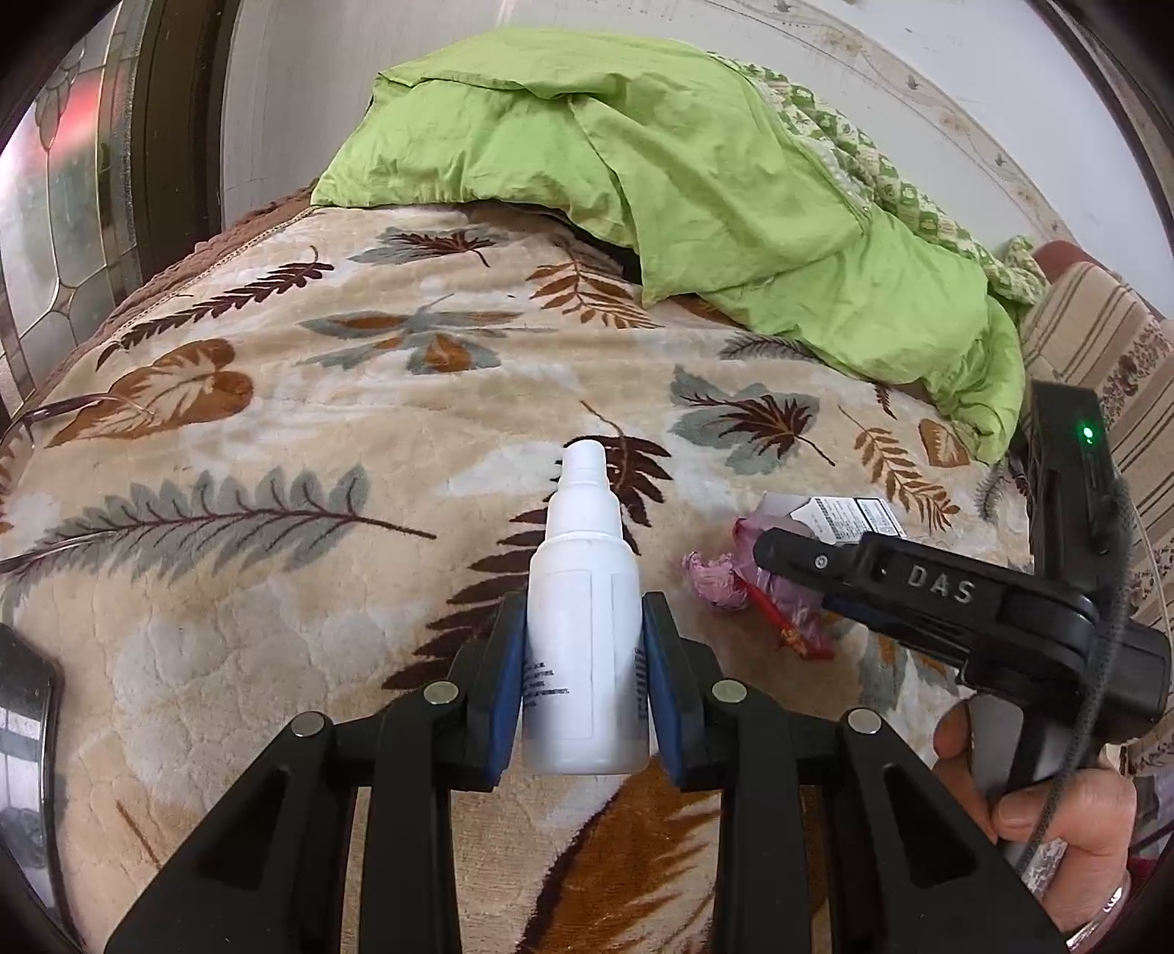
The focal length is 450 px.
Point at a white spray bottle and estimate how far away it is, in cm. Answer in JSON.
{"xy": [585, 624], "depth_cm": 9.9}
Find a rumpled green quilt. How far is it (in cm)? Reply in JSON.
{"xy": [661, 169], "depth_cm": 35.6}
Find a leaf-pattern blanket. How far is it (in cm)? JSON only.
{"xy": [294, 456], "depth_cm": 19.1}
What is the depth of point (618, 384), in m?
0.30
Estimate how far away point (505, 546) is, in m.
0.19
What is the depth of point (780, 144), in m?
0.39
